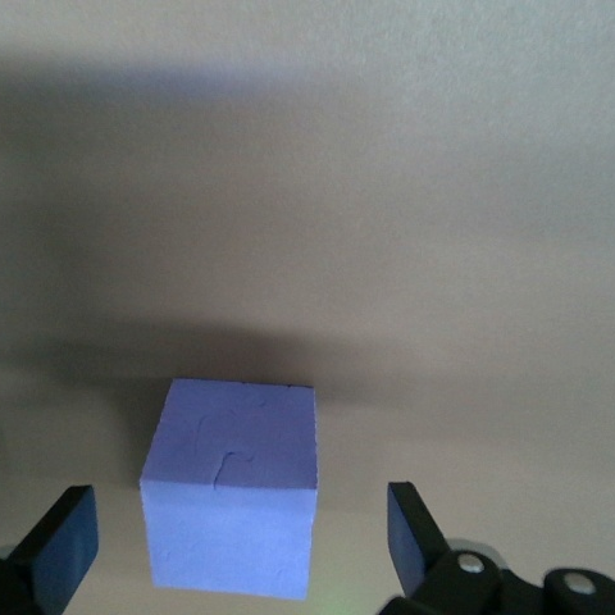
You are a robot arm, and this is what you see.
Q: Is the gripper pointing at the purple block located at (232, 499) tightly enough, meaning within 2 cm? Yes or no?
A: Yes
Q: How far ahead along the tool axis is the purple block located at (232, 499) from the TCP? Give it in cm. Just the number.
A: 0.5
